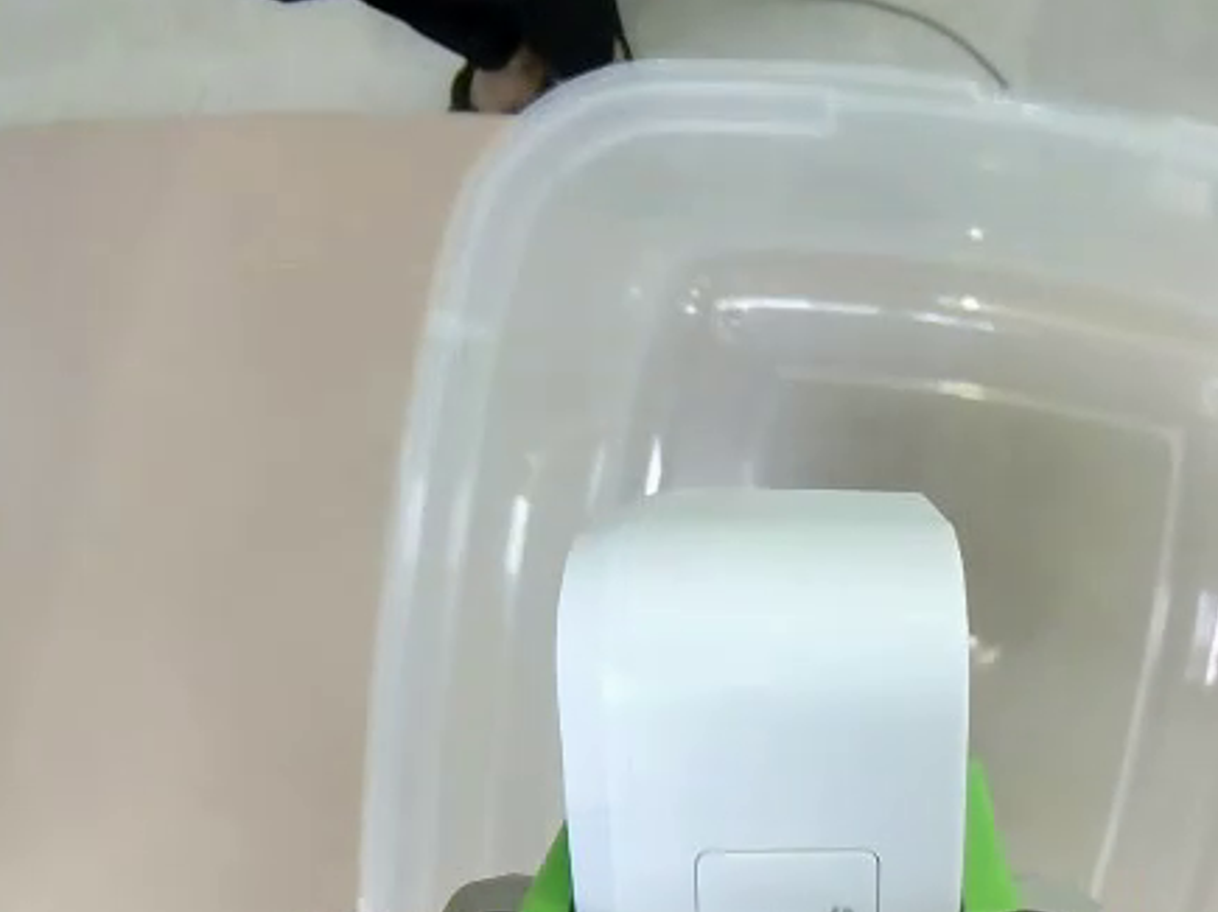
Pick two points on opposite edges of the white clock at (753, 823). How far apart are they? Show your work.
True size ≈ 4.3 cm
Opposite edges: (569, 823), (964, 823)
Size in the image = 964 − 569 = 395 px
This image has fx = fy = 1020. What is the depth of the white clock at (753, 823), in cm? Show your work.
Depth = focal length × true size ÷ size in the image = 1020 × 4.3 ÷ 395 = 11.1 cm
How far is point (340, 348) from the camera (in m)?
0.277
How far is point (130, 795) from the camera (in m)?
0.307
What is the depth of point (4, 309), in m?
0.295
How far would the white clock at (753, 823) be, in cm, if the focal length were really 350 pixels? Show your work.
Depth = focal length × true size ÷ size in the image = 350 × 4.3 ÷ 395 = 3.8 cm
